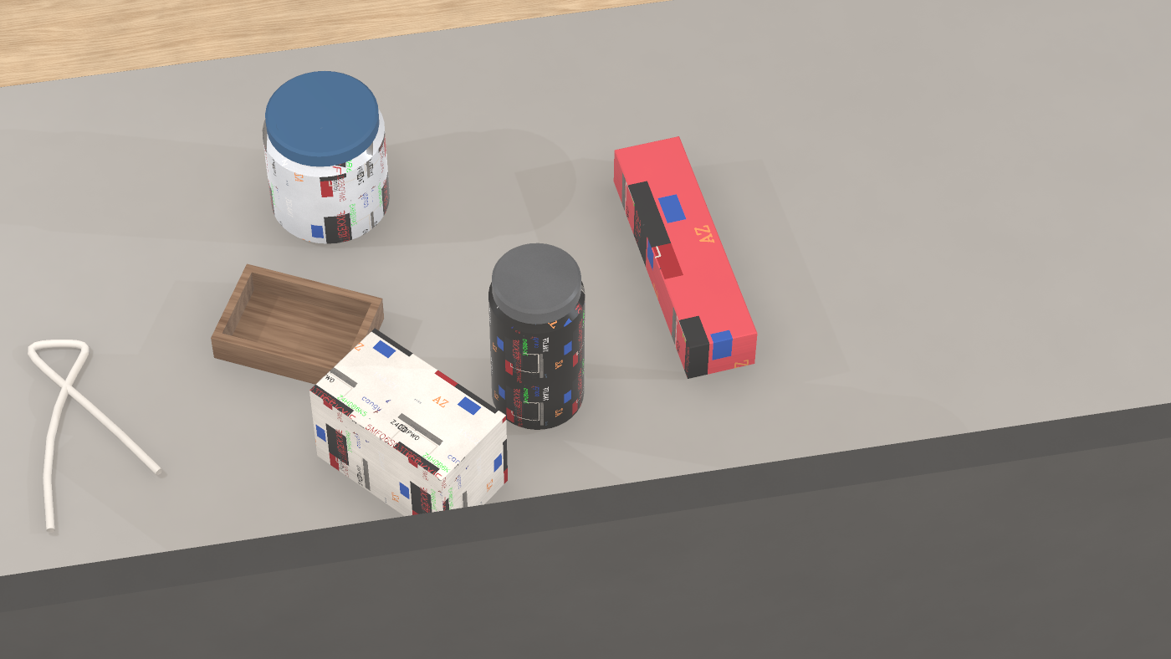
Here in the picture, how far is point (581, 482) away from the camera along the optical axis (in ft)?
6.462

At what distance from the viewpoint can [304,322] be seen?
204.5cm

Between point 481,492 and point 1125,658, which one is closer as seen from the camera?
point 1125,658

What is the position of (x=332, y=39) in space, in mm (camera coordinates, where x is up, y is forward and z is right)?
(320, 3196, -279)

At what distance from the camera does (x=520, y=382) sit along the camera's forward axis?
1947 mm

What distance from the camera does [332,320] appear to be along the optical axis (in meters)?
2.046

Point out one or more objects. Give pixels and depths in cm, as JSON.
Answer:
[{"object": "box", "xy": [408, 430], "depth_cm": 189.9}]

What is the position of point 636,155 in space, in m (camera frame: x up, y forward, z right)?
(0.125, 2.094, 0.037)

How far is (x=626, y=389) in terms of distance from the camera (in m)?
2.016

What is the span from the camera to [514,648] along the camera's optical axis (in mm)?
1464

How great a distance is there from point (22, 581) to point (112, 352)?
2.235ft

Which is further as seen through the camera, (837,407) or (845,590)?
(837,407)

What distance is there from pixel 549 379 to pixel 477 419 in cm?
6.6

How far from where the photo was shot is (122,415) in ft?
6.563

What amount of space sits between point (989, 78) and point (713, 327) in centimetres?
34.4

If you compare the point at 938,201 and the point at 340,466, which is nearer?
the point at 340,466

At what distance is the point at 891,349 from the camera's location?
2.038m

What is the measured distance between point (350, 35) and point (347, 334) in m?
1.210
